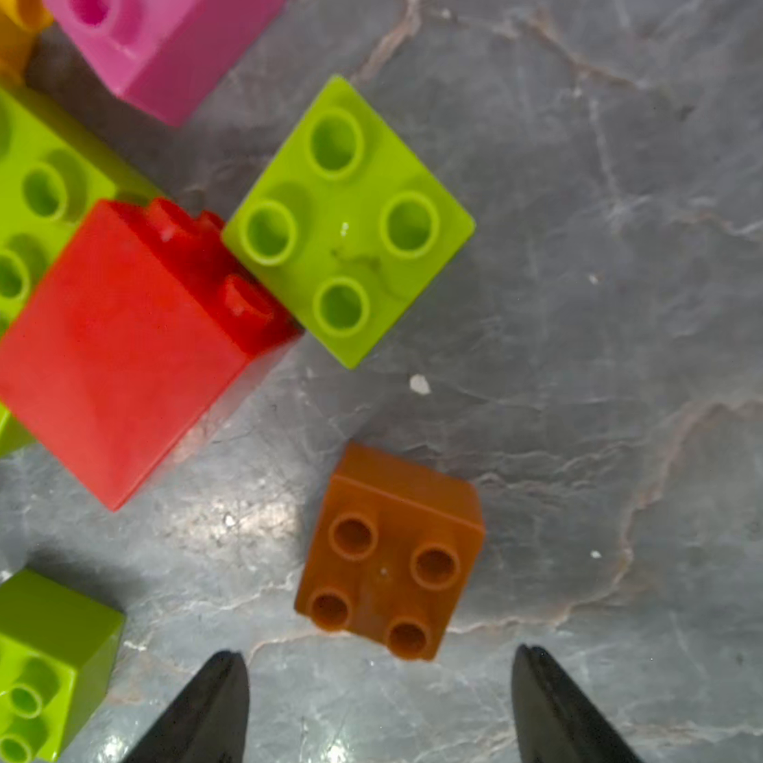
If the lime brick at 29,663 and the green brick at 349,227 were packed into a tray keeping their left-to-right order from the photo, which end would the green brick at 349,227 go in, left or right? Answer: right
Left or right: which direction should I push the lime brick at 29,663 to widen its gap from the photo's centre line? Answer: left
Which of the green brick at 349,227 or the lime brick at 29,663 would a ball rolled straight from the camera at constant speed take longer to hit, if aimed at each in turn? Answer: the lime brick
